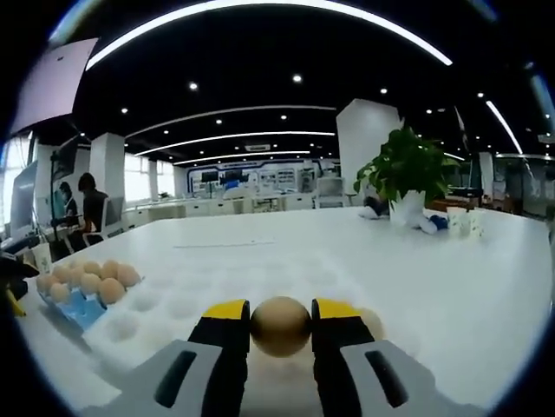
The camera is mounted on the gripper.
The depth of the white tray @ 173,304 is 0.158 m.
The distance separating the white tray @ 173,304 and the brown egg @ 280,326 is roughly 0.141 m.
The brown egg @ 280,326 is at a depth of 0.086 m.
